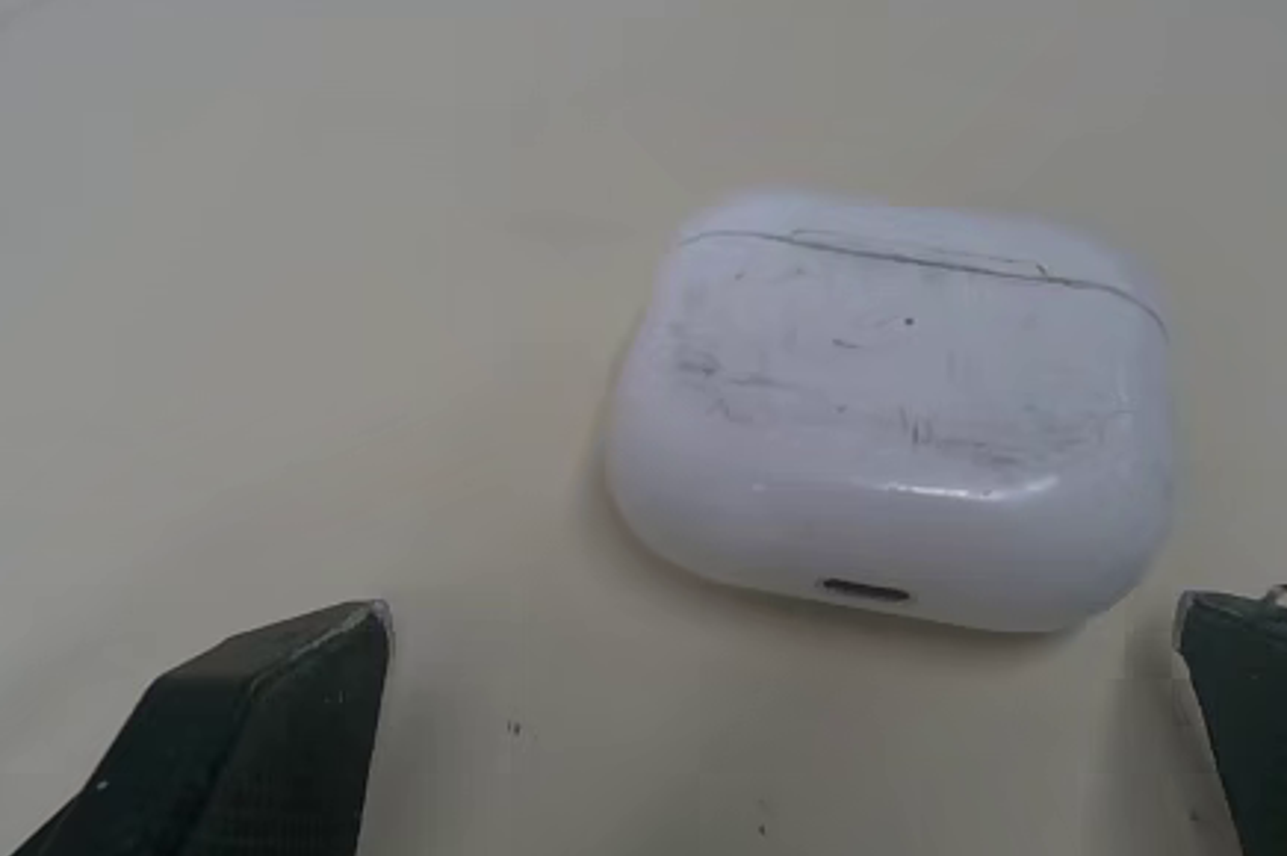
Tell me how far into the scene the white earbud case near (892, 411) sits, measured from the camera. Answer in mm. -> 101 millimetres
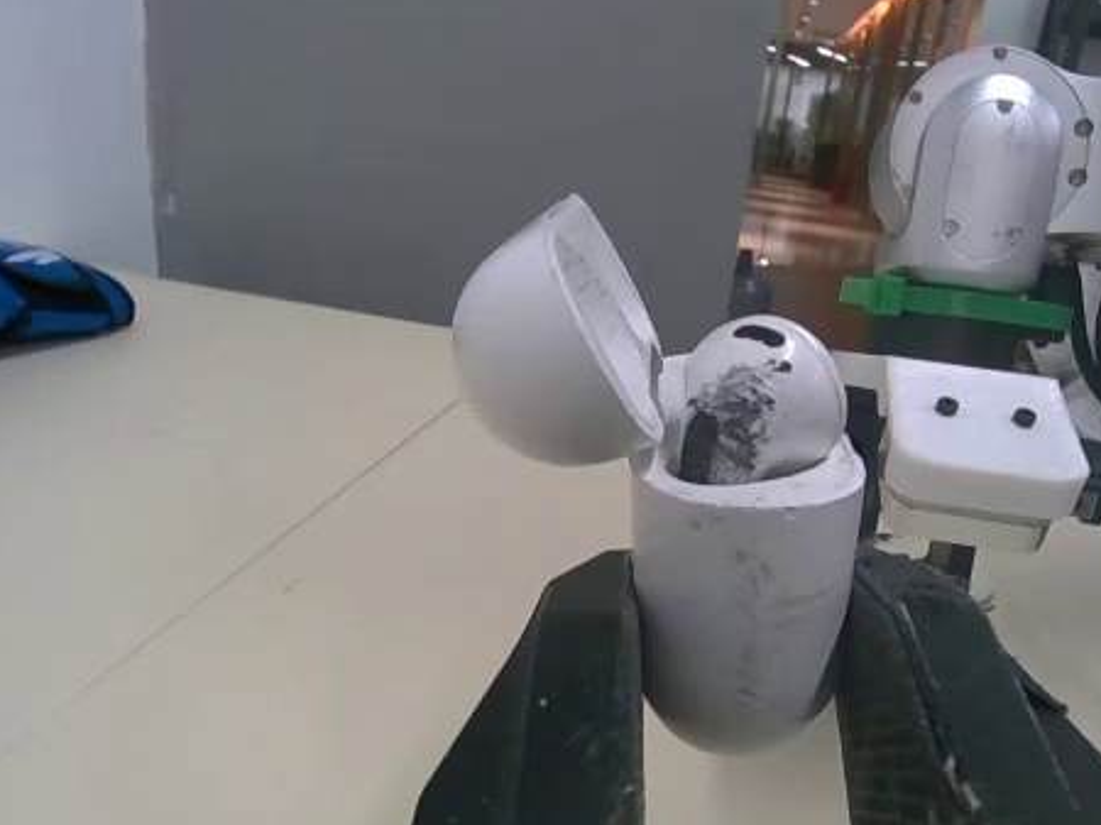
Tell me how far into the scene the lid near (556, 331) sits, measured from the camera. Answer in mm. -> 73 millimetres
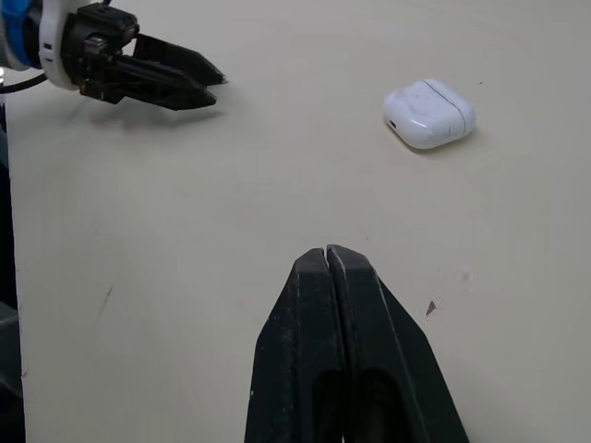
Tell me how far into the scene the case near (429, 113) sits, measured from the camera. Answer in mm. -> 226 millimetres
